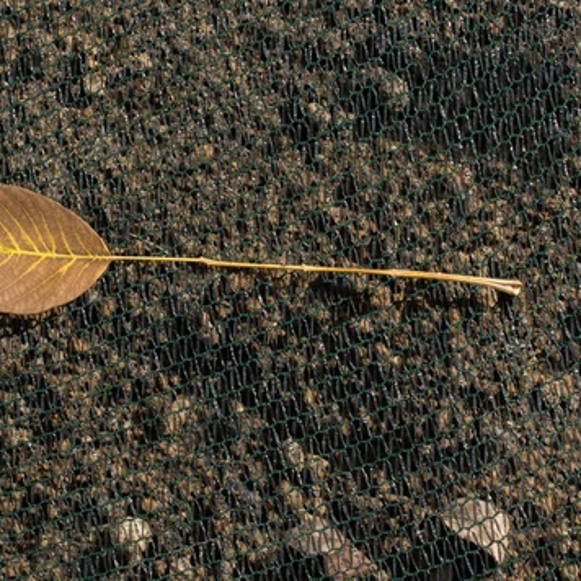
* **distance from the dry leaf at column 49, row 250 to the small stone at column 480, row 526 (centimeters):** 12.4
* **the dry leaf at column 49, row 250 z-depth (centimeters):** 38.9
